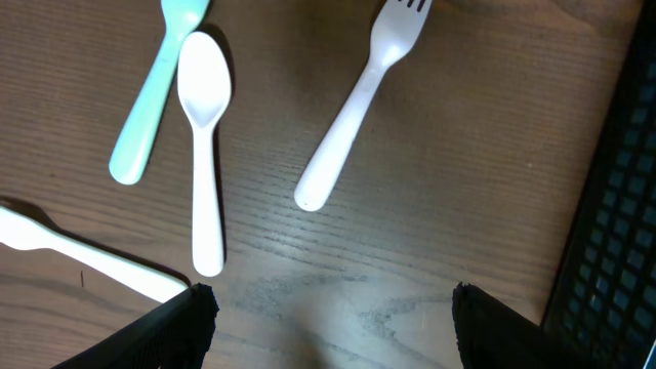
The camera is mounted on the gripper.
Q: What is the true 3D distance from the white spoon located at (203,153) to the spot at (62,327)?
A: 19.1 cm
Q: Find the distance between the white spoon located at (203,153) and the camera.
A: 21.3 cm
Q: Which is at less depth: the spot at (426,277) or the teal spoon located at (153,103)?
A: the teal spoon located at (153,103)
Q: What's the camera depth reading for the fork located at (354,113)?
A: 20.8 cm
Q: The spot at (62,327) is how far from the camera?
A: 25.9 cm
